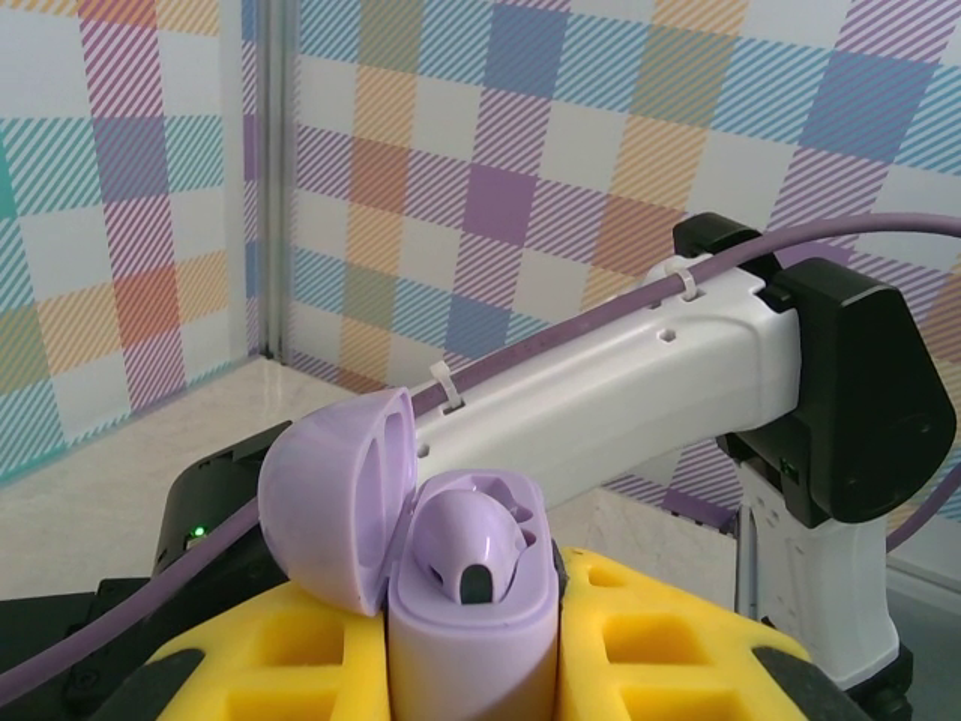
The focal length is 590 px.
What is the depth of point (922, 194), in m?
0.571
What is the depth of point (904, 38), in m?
0.536
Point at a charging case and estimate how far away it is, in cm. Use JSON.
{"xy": [467, 639], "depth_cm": 5.9}
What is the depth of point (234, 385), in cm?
82.8
